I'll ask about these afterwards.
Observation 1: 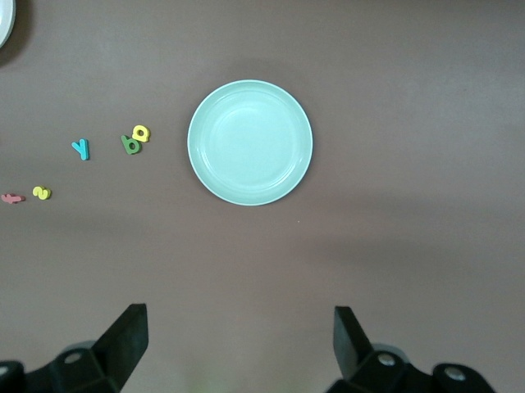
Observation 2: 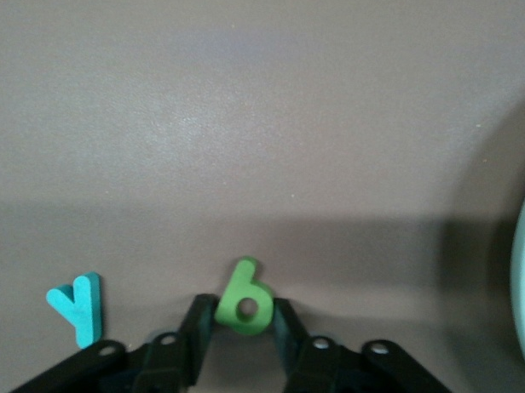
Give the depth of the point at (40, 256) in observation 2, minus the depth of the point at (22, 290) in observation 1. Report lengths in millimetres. -433
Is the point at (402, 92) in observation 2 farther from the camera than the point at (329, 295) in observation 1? No.
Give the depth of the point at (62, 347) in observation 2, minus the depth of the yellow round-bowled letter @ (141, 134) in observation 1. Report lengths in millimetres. -362
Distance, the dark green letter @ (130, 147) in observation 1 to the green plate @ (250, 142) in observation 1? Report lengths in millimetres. 202
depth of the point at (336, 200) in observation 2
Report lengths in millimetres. 149
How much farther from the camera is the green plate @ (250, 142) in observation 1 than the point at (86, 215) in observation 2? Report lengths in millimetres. 358
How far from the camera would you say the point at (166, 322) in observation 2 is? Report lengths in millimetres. 158
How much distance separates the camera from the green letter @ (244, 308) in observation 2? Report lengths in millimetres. 152
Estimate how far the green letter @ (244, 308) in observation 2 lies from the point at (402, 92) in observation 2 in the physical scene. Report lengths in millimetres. 121
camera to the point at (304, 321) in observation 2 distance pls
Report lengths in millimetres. 152
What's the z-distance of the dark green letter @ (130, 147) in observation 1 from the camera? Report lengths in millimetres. 527
